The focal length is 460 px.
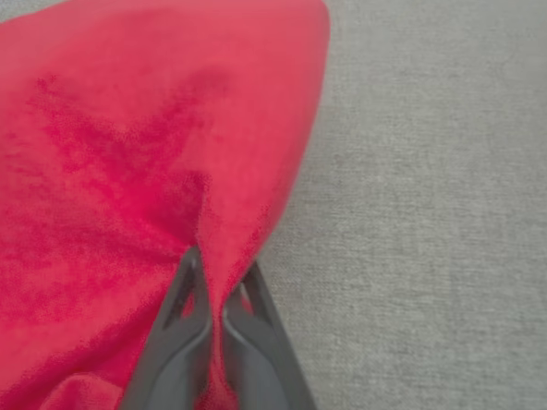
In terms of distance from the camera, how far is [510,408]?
130 mm

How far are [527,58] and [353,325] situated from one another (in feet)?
0.470

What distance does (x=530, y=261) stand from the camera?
0.499 ft

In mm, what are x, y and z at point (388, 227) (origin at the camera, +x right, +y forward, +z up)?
(36, 154, -8)

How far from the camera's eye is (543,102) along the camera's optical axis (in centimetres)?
19.0

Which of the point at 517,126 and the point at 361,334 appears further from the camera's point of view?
the point at 517,126

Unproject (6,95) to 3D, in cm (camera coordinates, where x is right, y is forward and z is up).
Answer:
(-7.8, 12.4, 3.2)

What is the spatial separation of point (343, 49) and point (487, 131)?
6.6 cm

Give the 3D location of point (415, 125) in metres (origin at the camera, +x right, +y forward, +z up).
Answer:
(0.051, 0.177, 0.029)

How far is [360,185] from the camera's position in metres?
0.161

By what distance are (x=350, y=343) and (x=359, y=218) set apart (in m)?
0.041

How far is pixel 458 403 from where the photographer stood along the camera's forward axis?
130 mm

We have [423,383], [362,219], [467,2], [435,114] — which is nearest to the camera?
[423,383]

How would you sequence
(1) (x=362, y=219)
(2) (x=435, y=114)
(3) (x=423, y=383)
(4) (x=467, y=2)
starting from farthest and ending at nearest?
(4) (x=467, y=2)
(2) (x=435, y=114)
(1) (x=362, y=219)
(3) (x=423, y=383)

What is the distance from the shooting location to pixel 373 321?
0.138m

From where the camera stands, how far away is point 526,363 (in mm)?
136

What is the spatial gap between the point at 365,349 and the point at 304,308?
0.020 meters

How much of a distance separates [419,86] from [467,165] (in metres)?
0.040

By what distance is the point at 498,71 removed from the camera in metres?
0.198

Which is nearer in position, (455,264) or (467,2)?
(455,264)

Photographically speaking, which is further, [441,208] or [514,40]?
[514,40]

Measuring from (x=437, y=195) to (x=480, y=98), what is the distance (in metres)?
0.053

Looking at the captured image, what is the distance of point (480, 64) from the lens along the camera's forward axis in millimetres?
200
